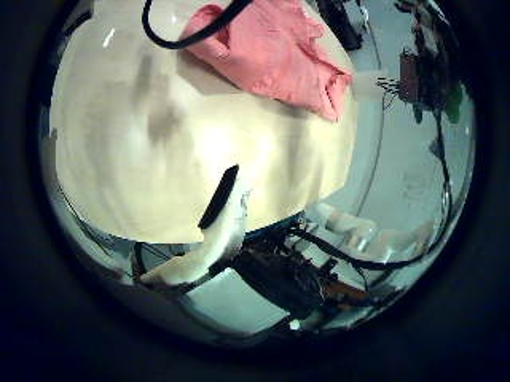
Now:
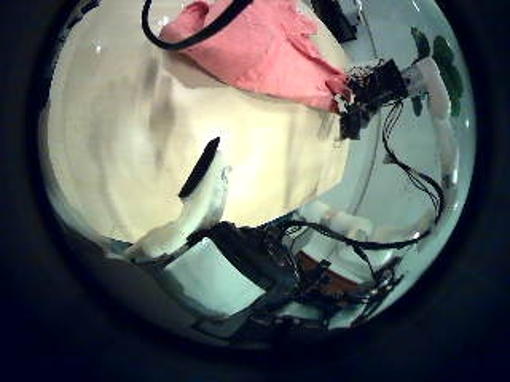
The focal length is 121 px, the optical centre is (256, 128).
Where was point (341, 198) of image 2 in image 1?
[344, 200]
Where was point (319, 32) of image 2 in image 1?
[324, 34]
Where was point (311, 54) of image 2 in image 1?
[319, 59]
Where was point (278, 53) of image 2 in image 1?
[289, 58]
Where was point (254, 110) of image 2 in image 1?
[265, 115]
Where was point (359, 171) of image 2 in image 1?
[361, 173]
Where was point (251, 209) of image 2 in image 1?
[260, 211]
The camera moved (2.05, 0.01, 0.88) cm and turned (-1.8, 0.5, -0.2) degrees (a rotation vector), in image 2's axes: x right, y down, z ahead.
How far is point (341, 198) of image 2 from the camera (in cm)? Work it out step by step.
In image 1: (344, 200)
Lens distortion: too large to triangulate
Depth ≈ 92.9 cm
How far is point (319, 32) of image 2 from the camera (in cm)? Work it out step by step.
In image 1: (324, 34)
Lens distortion: too large to triangulate
Depth ≈ 34.3 cm
